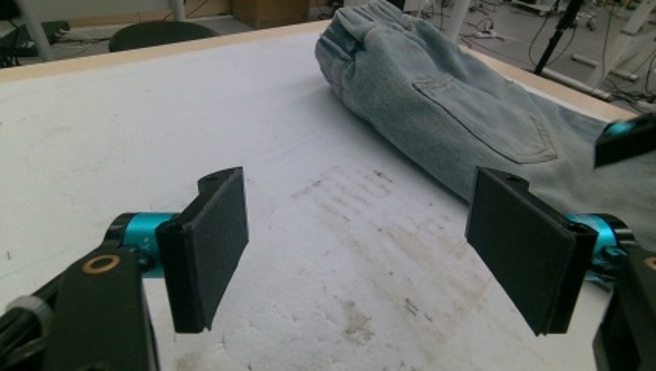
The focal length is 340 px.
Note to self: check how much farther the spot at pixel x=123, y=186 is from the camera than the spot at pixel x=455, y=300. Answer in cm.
2.7 cm.
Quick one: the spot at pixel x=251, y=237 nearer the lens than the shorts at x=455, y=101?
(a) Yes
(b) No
a
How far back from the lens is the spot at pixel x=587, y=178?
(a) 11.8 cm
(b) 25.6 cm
b
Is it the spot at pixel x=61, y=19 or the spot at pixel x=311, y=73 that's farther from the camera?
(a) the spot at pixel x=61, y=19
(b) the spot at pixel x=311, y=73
a
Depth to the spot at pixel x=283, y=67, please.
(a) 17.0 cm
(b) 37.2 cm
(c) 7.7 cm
b
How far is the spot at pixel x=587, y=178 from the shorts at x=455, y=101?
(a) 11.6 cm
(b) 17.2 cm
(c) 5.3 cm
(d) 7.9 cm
a
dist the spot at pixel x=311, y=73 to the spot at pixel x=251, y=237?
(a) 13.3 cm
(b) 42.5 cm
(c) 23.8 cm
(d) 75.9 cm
c
